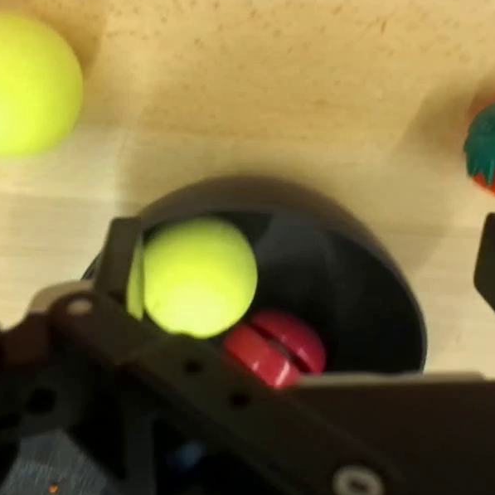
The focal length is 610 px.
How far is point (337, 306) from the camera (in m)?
0.327
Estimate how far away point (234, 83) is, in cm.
28.4
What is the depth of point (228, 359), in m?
0.089
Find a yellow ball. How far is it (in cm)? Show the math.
Position in the image: (8, 68)
Endpoints: (9, 13), (9, 155)
Apparent size = 155 - 13 = 142 px
True size ≈ 5.6 cm
Depth = focal length × true size / apparent size = 610 × 5.6 / 142 = 24.1 cm
